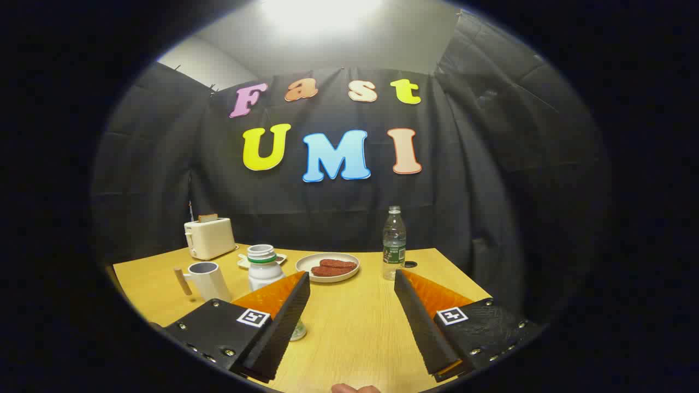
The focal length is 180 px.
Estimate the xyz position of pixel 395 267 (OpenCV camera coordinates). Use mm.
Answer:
(110, 187, 423)

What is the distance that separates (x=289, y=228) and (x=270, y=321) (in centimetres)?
81.0

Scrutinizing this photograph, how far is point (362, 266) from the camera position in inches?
21.16

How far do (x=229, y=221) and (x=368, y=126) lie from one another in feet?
2.726

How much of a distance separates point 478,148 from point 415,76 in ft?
2.081

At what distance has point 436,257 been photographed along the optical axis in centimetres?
55.6

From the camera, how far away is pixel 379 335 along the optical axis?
20.7 centimetres

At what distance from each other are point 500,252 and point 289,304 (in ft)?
3.220

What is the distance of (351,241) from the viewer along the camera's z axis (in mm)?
814

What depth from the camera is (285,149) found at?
0.821 m

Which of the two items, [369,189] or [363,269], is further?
[369,189]

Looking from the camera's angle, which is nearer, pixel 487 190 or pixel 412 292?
pixel 412 292

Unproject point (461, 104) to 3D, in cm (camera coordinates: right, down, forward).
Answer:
(62.3, -64.5, 72.1)

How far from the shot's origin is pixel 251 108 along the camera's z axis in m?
0.826

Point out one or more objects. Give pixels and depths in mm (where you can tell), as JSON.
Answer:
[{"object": "yellow wooden table", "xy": [355, 322], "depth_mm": 251}, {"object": "cream toaster", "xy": [209, 237], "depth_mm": 527}, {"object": "wooden handle", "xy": [183, 281]}, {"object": "small white dish", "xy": [243, 263], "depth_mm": 497}, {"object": "round white plate", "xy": [327, 268], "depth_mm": 448}, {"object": "clear plastic water bottle", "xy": [394, 243]}]

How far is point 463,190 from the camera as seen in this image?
0.762 m

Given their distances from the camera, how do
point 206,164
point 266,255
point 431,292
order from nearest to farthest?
point 431,292, point 266,255, point 206,164

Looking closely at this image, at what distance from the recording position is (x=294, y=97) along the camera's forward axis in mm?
812
